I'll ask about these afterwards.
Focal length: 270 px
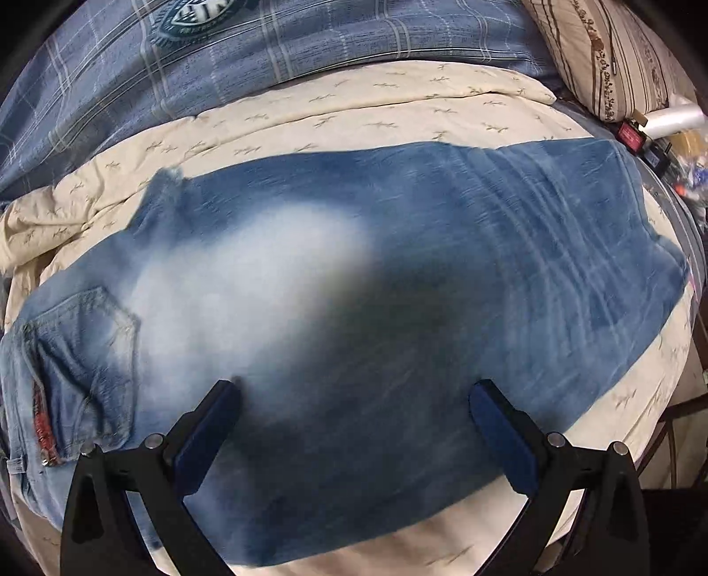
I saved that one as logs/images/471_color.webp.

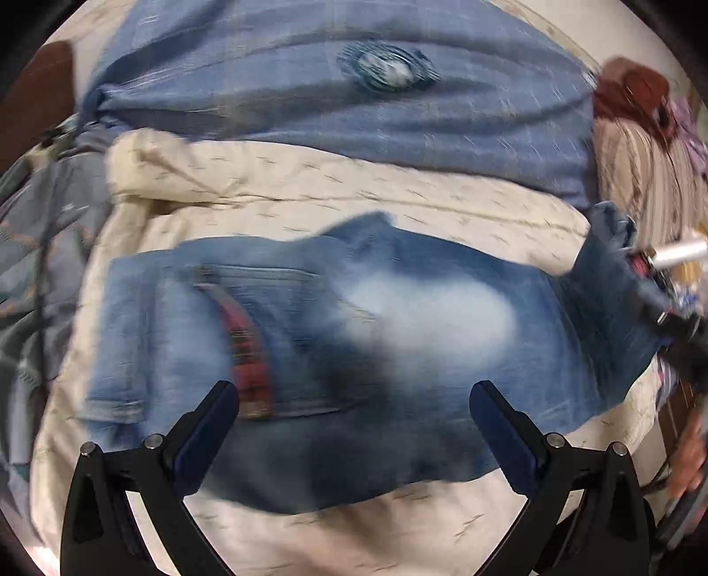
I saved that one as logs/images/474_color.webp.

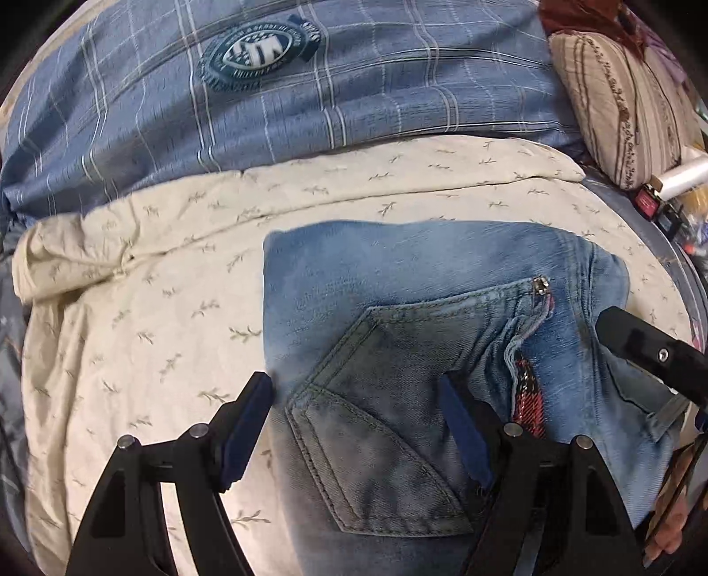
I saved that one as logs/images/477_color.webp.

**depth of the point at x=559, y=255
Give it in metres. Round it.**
0.12 meters

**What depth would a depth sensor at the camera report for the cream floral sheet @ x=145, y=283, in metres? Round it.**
0.22 meters

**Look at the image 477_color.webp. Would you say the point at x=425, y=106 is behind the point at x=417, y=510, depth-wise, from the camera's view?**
Yes

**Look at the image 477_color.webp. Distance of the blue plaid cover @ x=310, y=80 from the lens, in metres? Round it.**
0.25 meters

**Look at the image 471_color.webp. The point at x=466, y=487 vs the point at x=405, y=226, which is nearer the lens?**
The point at x=466, y=487

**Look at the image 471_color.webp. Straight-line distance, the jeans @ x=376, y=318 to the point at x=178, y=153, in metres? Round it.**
0.28 meters

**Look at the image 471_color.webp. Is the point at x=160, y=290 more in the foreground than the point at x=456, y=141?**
Yes

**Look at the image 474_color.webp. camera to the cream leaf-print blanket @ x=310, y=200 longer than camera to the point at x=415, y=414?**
Yes

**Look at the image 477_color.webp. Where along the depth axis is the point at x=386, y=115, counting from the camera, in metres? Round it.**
0.28 meters

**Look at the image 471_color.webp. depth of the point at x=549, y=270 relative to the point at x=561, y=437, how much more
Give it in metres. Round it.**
0.05 meters

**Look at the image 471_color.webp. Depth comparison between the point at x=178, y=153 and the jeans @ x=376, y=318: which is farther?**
The point at x=178, y=153

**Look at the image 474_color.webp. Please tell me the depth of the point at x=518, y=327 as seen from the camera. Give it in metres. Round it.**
0.22 meters

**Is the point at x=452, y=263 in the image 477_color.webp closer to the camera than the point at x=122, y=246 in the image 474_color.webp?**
Yes

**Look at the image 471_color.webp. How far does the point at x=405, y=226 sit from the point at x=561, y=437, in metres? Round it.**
0.11 meters

